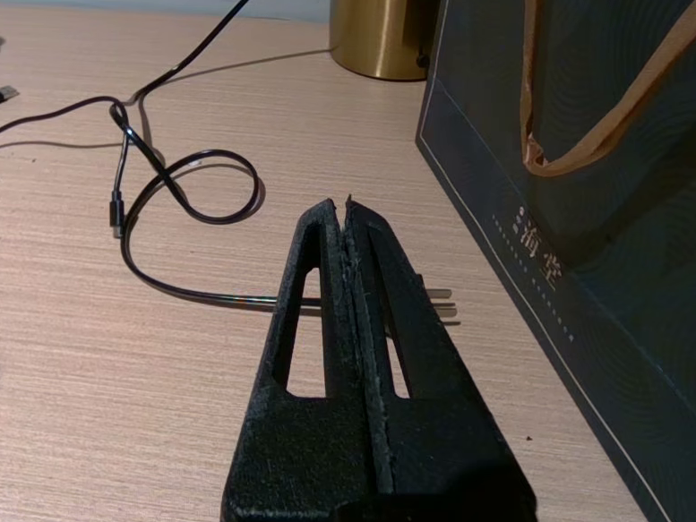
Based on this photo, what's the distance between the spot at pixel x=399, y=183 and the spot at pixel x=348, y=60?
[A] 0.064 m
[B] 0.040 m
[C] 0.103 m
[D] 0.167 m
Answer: [D]
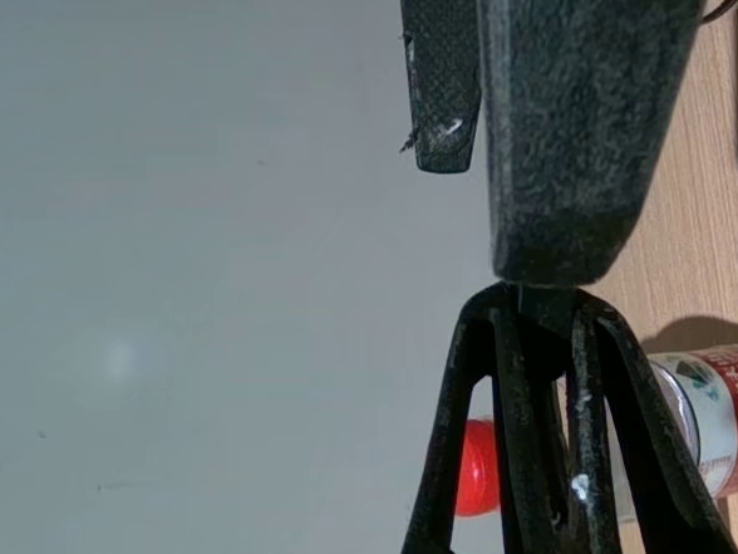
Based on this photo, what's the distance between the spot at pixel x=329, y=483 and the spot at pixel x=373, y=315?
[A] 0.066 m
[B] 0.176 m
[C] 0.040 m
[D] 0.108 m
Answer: [D]
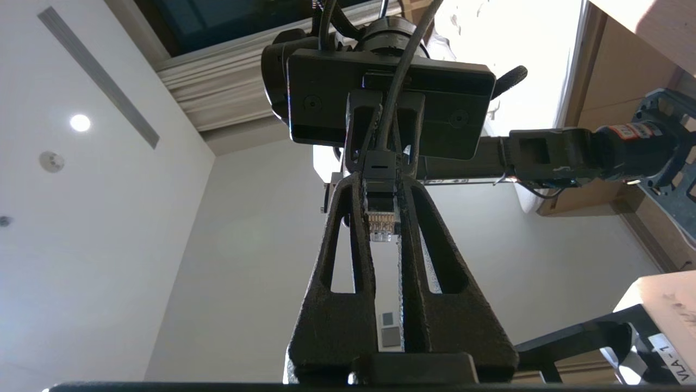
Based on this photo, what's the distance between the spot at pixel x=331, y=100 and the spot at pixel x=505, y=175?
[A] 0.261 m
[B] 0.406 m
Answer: [B]
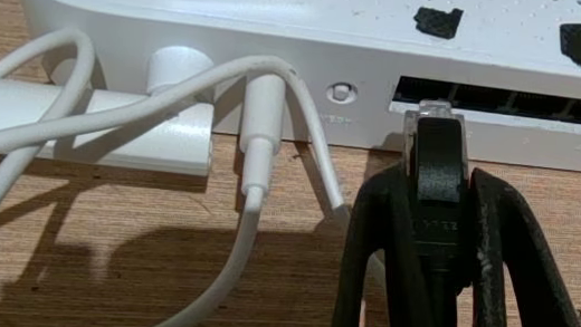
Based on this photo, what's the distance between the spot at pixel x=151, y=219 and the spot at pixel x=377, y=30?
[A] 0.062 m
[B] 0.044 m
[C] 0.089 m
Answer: [A]
